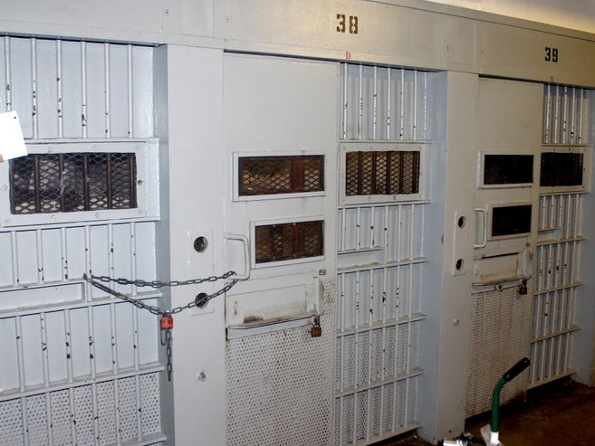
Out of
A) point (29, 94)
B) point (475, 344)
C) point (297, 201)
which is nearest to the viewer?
point (29, 94)

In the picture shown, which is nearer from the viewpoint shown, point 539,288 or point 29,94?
point 29,94

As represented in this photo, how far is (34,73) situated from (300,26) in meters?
1.47

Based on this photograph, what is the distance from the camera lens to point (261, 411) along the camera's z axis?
3652 mm

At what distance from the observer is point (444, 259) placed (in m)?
4.31

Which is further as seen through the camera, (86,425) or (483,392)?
(483,392)

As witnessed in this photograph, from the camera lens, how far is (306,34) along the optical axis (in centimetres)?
352

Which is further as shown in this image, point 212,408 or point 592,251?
point 592,251

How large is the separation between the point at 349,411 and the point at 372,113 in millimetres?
2095

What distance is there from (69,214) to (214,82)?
1019mm

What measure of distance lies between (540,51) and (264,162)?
2.63 metres

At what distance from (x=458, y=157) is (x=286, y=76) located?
59.2 inches

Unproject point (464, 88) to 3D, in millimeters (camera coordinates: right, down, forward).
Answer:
(1192, -965, 4275)

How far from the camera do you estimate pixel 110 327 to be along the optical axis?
3257 millimetres

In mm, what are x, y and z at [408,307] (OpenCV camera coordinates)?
(828, 625, 4441)

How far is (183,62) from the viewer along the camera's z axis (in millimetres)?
3103

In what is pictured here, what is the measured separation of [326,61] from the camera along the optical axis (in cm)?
368

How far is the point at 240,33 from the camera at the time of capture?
3.27m

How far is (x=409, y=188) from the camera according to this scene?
428 cm

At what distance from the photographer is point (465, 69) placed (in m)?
4.25

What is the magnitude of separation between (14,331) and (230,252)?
1184mm

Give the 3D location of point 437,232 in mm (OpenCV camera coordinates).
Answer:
(1020, 66, 4342)

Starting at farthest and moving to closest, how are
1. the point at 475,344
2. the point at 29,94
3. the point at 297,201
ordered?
the point at 475,344
the point at 297,201
the point at 29,94
